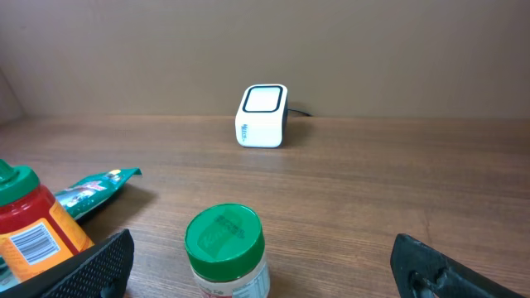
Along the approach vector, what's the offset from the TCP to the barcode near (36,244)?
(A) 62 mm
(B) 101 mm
B
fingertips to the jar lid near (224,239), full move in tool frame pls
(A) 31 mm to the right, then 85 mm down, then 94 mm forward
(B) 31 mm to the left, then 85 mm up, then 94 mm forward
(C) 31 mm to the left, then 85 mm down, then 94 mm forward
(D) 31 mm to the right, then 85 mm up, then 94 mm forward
C
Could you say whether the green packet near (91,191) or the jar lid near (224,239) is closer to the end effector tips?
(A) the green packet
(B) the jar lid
B
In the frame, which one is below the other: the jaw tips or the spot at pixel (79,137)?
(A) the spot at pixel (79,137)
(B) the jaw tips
B
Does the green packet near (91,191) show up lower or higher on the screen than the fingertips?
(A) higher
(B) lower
A
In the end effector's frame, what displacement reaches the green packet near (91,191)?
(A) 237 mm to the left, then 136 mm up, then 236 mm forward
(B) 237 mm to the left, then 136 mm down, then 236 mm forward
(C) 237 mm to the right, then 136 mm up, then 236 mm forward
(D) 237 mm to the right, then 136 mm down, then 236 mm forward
B
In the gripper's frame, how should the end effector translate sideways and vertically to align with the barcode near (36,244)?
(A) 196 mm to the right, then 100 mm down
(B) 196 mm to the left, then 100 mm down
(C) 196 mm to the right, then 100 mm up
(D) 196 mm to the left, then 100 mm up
B
